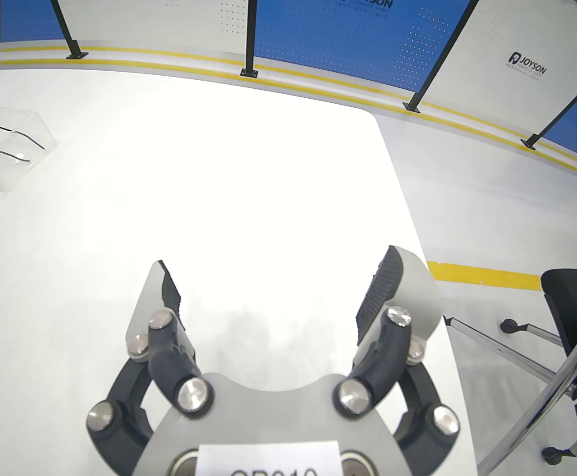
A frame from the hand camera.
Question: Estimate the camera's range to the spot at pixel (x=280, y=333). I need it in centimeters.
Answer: 18.0 centimeters.

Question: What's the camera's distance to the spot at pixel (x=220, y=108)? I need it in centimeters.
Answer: 34.9 centimeters.

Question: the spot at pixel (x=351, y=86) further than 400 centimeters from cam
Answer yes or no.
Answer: No.

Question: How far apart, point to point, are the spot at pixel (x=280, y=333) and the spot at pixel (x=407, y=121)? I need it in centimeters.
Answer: 224.2 centimeters.

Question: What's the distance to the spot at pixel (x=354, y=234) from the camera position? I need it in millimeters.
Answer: 245 millimeters.

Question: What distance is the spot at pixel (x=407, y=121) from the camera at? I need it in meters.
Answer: 1.792 meters.

